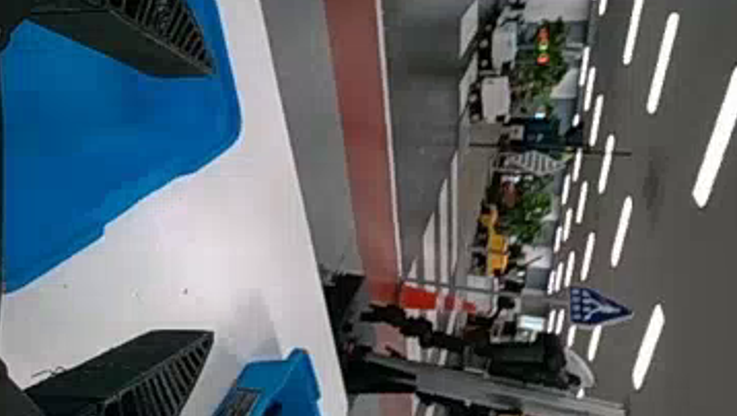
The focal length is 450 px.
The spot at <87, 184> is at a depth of 0.30 m.
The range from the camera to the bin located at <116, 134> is 0.36 m.
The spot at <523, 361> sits 1.86 m from the camera.
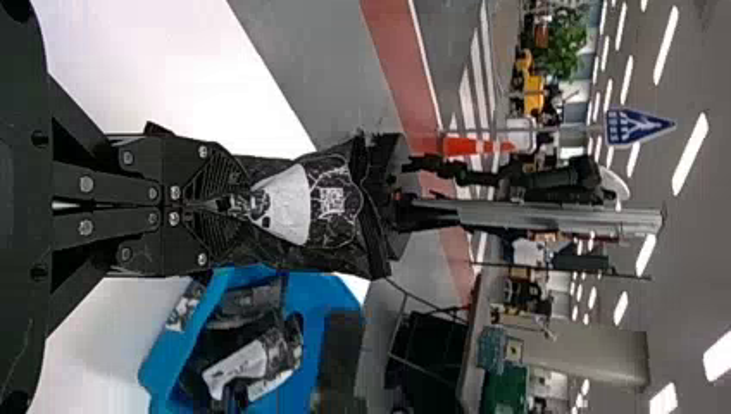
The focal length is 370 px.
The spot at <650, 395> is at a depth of 5.12 m.
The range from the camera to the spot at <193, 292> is 0.40 m.
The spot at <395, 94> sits 2.89 m from the camera.
